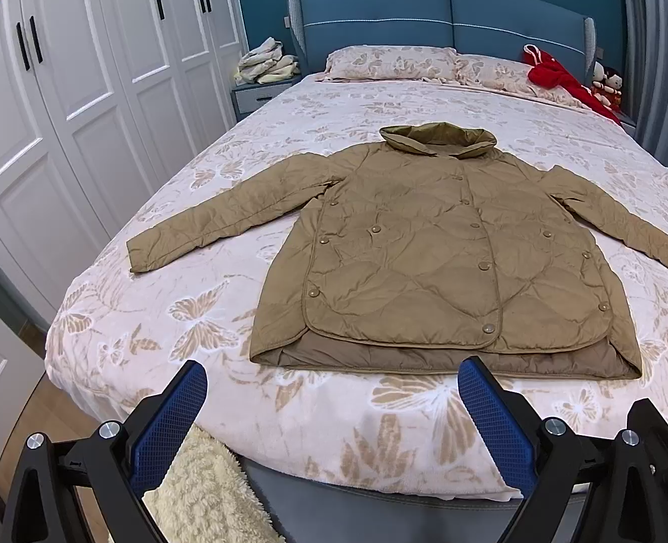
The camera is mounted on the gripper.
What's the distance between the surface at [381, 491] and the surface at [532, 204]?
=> 490 millimeters.
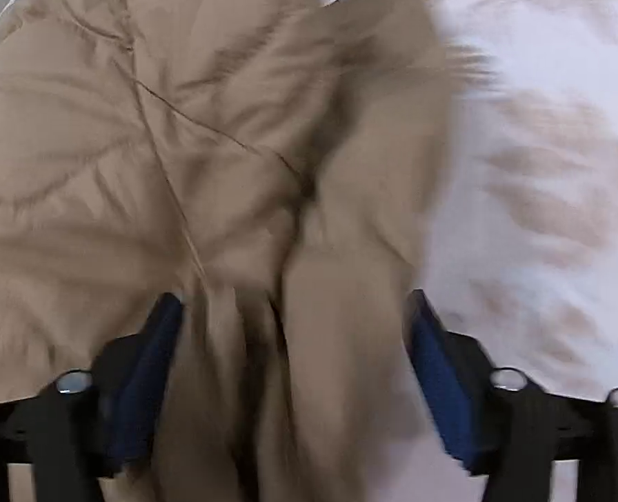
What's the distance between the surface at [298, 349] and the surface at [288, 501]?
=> 52 millimeters.
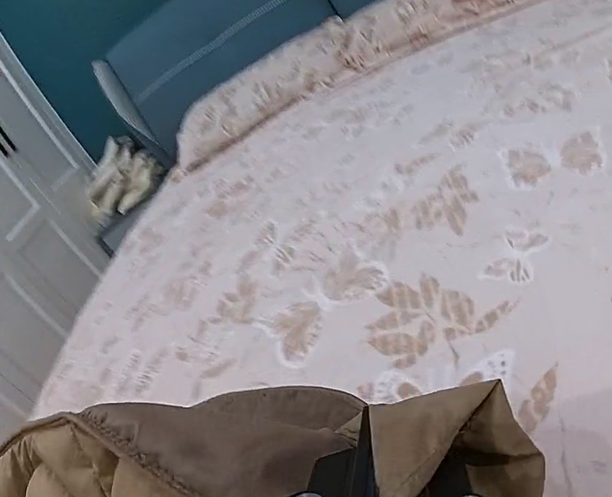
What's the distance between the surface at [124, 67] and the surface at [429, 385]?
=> 1852 millimeters.
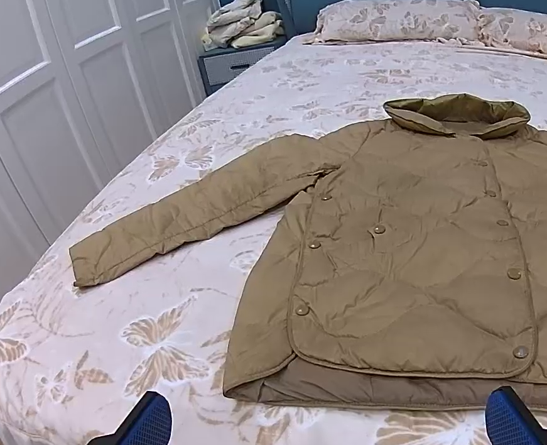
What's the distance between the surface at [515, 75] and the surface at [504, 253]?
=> 893 millimeters.
